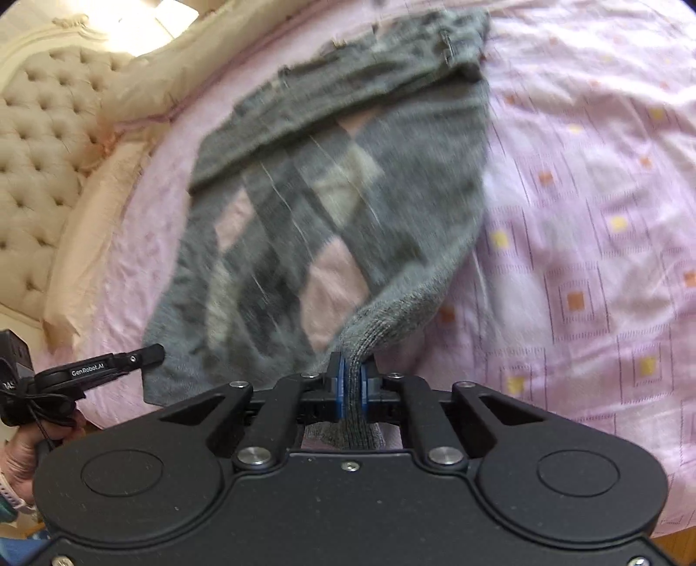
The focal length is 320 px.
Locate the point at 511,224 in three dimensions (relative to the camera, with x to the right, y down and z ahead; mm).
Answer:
(112, -42, 205)

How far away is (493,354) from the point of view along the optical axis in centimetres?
18.4

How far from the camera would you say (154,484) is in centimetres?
4.2

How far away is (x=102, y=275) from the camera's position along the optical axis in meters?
0.665

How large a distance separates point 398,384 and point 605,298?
157 millimetres

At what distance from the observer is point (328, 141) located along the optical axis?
333mm

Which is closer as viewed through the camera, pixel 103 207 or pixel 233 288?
pixel 233 288

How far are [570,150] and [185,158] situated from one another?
0.668m

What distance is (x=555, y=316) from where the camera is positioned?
17.2cm

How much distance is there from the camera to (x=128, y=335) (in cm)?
45.2

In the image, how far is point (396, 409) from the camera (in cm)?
9.3

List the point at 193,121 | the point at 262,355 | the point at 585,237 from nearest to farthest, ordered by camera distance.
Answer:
1. the point at 585,237
2. the point at 262,355
3. the point at 193,121

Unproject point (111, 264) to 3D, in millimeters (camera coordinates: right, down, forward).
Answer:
(-597, -50, 642)

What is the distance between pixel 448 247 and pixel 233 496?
0.646 ft

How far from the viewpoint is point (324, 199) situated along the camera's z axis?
0.300m

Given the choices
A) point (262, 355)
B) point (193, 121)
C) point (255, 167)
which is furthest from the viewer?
point (193, 121)

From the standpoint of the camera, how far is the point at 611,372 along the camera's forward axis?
0.457 feet

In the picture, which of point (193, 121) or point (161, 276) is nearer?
point (161, 276)

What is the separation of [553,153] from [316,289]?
0.739 ft

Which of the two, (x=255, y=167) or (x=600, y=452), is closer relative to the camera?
(x=600, y=452)

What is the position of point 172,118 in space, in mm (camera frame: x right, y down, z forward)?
(-580, -533, 829)

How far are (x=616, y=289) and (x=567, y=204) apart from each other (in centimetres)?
6.9

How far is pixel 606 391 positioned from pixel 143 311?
569 mm
